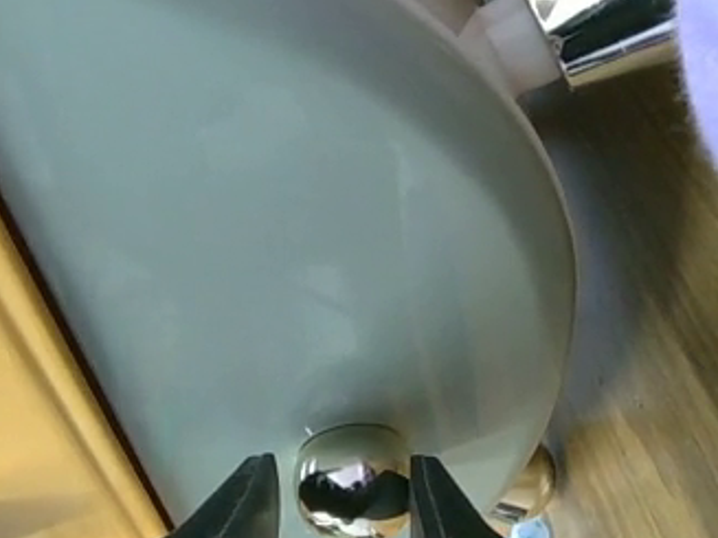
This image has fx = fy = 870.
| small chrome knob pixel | (x=354, y=488) |
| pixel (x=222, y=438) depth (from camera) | 14.1 cm |
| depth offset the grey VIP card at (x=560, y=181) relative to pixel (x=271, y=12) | not found |
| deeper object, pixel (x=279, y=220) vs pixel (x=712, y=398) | pixel (x=712, y=398) |
